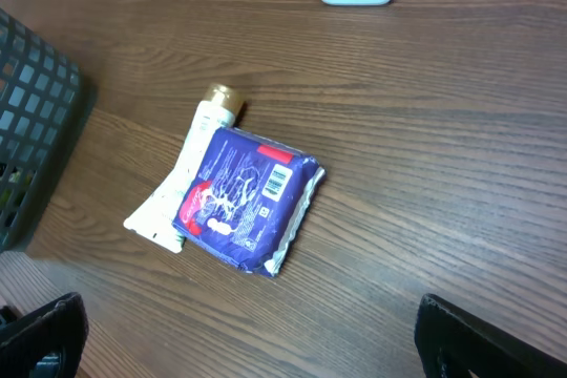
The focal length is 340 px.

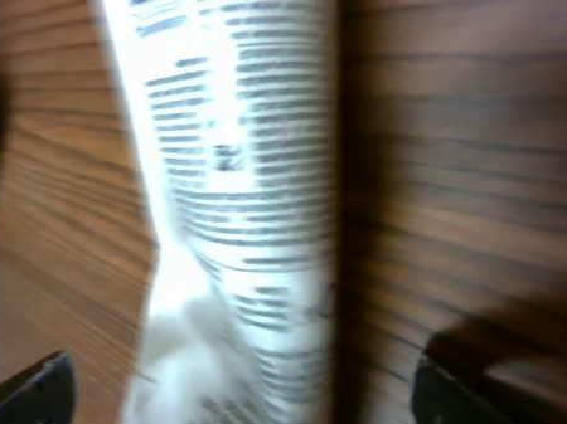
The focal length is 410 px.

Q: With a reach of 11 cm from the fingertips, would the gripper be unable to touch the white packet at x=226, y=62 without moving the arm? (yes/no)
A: no
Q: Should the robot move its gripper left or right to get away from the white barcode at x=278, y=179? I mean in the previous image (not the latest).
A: left
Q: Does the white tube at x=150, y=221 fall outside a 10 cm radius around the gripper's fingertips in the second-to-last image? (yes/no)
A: yes
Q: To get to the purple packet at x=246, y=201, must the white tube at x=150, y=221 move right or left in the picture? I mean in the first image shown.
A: right
